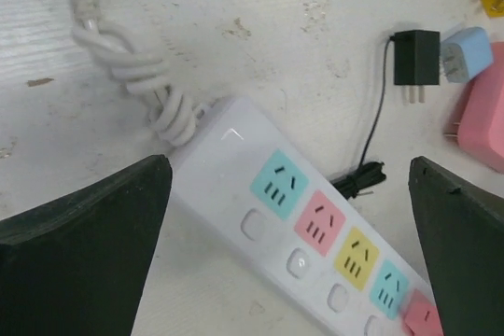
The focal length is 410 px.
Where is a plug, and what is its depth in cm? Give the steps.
Position in the image: (415, 42)
Edges: (394, 66), (439, 66)
Span in pixels = 439 - 394 = 45 px
Actual span ≈ 3.9 cm
Depth = focal length * actual span / span in pixels = 410 * 3.9 / 45 = 35.5 cm
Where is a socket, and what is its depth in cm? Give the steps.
Position in the image: (319, 224)
Edges: (307, 242), (333, 204)
Span in pixels = sqrt((333 - 307)^2 + (242 - 204)^2) = 46 px
Actual span ≈ 3.1 cm
Depth = focal length * actual span / span in pixels = 410 * 3.1 / 46 = 27.6 cm
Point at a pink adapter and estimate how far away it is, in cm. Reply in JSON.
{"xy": [495, 128], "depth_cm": 37.8}
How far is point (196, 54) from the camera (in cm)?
26.8
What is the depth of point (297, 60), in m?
0.310
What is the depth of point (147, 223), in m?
0.128
